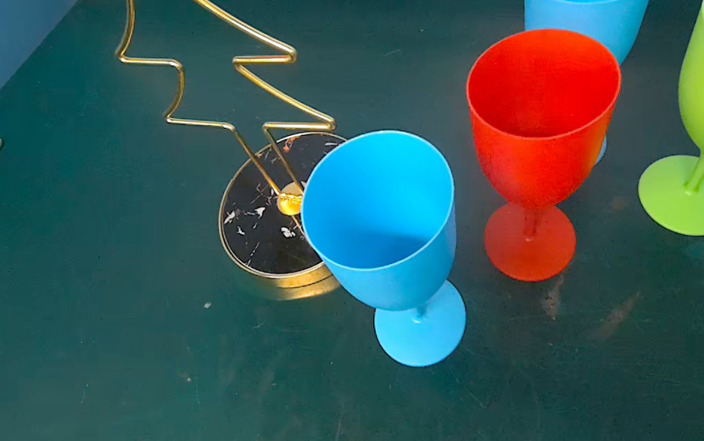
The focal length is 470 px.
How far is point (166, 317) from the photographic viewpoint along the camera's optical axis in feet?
1.50

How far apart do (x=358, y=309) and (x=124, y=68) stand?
0.51 metres

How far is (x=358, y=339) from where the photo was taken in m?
0.39

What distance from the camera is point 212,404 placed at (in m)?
0.40

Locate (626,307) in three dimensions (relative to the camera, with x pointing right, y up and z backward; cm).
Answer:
(20.9, -6.2, -34.1)

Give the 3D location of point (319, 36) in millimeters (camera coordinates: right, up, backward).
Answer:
(-38, 219, -609)

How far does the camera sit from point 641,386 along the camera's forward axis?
0.31m

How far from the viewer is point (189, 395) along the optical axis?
40.9cm

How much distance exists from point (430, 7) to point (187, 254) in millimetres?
393

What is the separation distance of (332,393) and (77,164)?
1.448ft

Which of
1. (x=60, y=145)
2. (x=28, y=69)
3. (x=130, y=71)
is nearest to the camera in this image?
(x=60, y=145)

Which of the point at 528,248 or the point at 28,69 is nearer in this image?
the point at 528,248

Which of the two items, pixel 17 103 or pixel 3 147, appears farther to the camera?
pixel 17 103

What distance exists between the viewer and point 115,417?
418 millimetres

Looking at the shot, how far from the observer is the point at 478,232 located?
408mm

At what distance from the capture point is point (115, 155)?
0.60 metres

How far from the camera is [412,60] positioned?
1.773 ft

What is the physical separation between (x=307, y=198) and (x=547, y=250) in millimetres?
220

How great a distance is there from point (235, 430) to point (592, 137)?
32.7cm

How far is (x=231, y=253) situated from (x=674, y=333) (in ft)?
1.22

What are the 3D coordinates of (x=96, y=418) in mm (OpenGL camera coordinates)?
(-217, -159, -423)

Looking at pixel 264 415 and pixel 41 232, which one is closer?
pixel 264 415

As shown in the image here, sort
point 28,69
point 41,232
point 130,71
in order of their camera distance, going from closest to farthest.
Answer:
point 41,232
point 130,71
point 28,69
